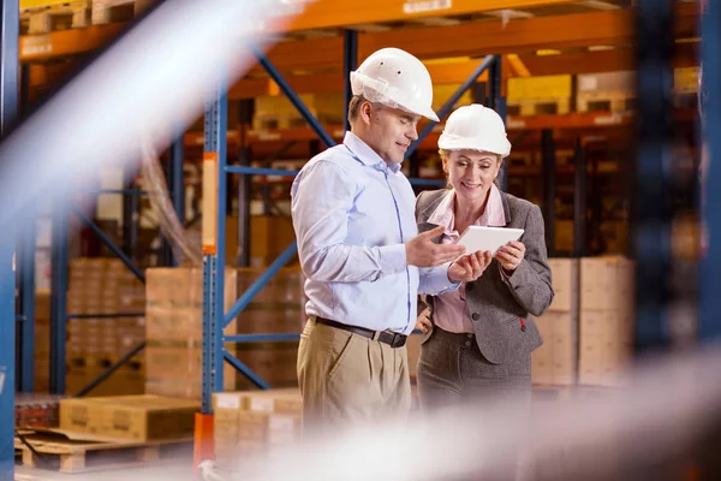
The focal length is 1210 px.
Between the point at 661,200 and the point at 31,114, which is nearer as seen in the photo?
the point at 661,200

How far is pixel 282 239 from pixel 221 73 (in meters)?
6.78

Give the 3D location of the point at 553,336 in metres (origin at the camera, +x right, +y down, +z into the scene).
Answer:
(1.41, 0.70, 8.83)

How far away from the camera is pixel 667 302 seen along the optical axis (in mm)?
1653

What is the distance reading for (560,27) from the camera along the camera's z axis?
8.05m

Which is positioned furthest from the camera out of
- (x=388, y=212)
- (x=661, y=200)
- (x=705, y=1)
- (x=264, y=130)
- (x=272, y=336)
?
(x=264, y=130)

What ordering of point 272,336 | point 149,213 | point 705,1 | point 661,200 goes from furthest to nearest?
point 149,213
point 272,336
point 705,1
point 661,200

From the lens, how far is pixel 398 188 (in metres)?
3.78

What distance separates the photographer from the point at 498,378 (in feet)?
13.4

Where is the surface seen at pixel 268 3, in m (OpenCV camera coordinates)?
(-0.58, -1.51, 7.68)

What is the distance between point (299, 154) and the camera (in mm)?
16250

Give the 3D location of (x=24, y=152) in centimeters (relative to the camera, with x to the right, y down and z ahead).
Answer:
(-66, -17, 237)

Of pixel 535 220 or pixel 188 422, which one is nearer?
pixel 535 220

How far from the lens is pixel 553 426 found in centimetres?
158

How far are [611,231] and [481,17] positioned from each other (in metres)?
7.18

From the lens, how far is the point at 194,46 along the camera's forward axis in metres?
2.15

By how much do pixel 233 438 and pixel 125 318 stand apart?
13.3ft

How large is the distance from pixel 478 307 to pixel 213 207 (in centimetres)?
382

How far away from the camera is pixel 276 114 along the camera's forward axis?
44.3 feet

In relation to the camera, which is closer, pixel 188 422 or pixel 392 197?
pixel 392 197

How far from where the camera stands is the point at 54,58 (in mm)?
9938

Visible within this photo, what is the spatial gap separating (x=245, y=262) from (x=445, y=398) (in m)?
8.92

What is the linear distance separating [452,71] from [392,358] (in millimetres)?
6324
